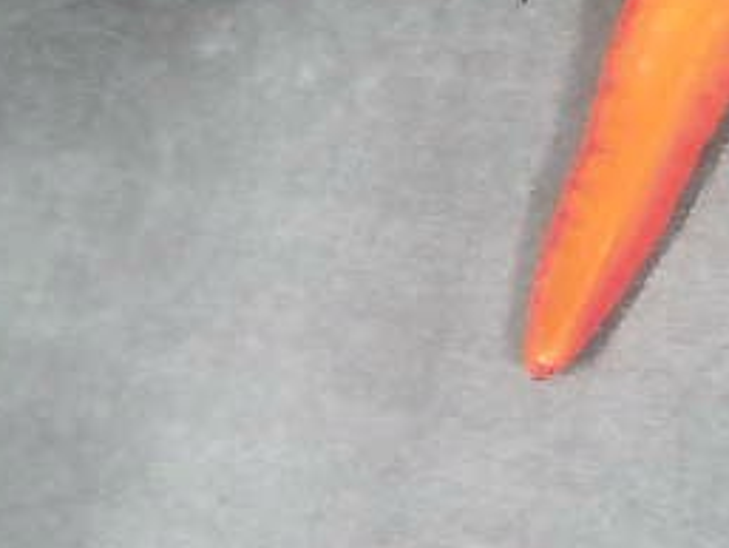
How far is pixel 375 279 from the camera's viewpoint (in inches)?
15.73

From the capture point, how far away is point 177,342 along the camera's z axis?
41.4 centimetres

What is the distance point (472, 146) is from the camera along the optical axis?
0.405 m

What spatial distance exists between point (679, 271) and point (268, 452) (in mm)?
134

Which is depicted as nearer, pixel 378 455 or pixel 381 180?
pixel 378 455

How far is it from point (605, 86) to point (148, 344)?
165 mm

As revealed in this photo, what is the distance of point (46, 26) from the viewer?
47.6 cm

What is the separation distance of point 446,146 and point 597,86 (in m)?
0.049

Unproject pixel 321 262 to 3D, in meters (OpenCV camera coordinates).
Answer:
(-0.014, -0.004, 0.407)

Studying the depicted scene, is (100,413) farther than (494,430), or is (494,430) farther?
(100,413)

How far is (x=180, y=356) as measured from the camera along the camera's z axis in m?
0.412

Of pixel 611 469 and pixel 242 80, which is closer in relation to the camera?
pixel 611 469

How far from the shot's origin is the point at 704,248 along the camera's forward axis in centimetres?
37.0

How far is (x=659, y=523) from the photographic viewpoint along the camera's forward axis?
1.137 feet

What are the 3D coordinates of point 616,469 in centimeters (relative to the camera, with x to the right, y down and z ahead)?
(7.1, 5.5, 35.5)

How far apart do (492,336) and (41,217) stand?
0.168 m

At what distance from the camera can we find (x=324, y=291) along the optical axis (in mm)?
404

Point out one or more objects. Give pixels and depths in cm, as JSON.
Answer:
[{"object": "carrot", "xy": [659, 112], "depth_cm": 35.6}]
